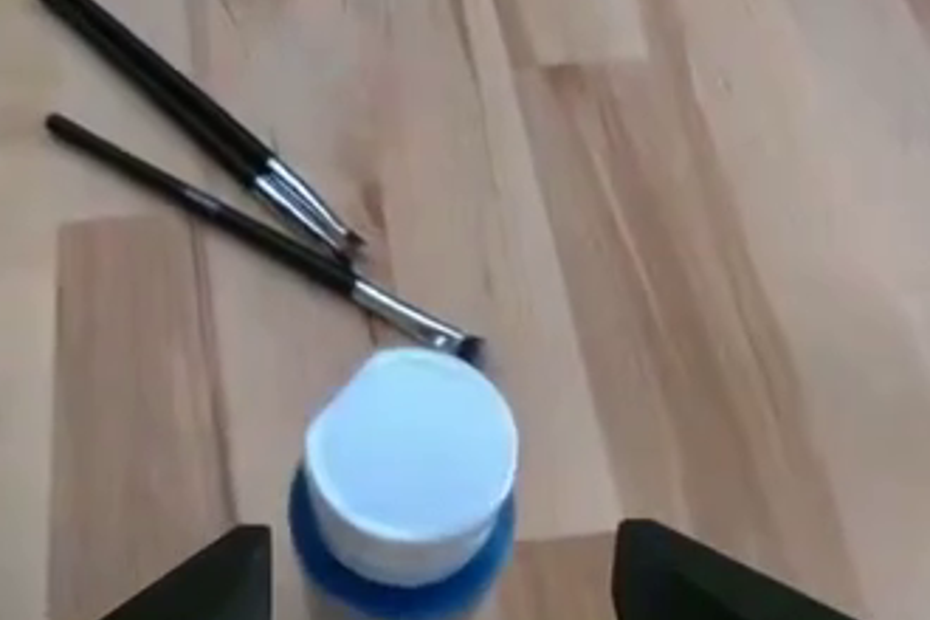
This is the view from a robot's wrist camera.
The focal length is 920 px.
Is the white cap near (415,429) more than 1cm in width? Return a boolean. true
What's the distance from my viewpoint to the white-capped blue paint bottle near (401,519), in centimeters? 10.8cm
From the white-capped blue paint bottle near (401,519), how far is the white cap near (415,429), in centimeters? 1.2cm
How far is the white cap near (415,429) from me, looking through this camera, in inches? 4.4in
